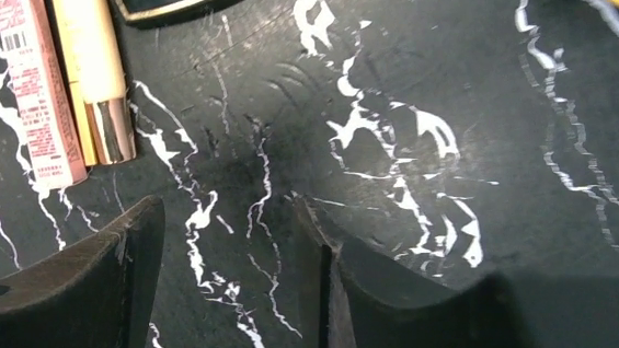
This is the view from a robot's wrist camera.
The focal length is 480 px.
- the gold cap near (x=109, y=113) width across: 1.7 cm
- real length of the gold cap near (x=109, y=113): 2.8 cm
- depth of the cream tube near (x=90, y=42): 20.5 cm
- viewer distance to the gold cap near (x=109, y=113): 21.1 cm
